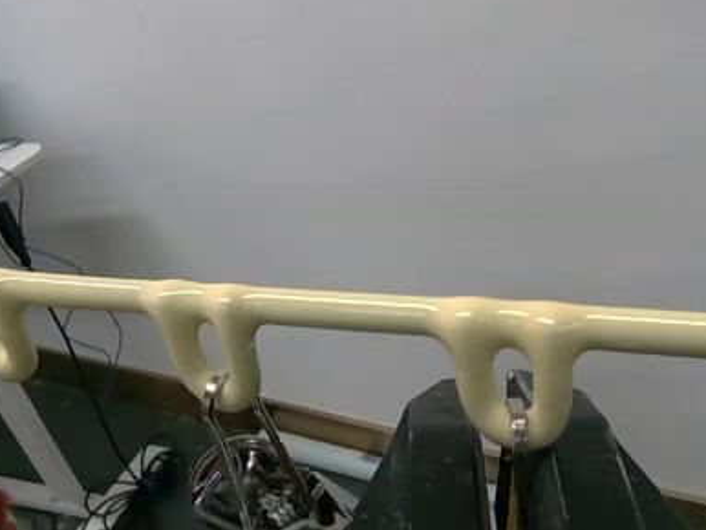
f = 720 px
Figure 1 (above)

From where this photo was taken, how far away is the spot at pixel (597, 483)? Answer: 2.7 inches from the camera.
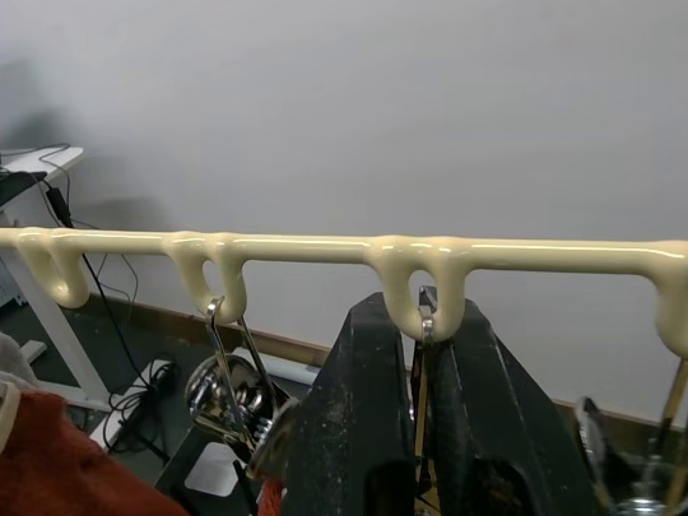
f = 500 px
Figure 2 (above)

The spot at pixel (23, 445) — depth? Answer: Its depth is about 6.8 inches.
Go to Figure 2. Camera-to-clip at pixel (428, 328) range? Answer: Around 3.1 inches.
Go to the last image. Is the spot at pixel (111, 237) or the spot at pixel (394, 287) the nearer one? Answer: The spot at pixel (394, 287) is closer.
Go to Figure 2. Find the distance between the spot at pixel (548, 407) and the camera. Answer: Approximately 2.6 inches.
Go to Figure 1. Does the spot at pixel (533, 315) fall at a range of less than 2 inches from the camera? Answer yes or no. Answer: no
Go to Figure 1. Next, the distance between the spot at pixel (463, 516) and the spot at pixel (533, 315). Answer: Straight line: 0.9 inches.
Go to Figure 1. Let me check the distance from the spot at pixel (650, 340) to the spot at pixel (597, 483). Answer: Approximately 0.6 inches.
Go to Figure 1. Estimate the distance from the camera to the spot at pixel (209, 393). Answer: Maybe 3.9 inches.
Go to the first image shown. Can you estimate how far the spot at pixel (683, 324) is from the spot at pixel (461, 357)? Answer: That's roughly 0.9 inches.
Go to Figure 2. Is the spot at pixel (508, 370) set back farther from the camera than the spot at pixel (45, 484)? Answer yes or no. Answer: no
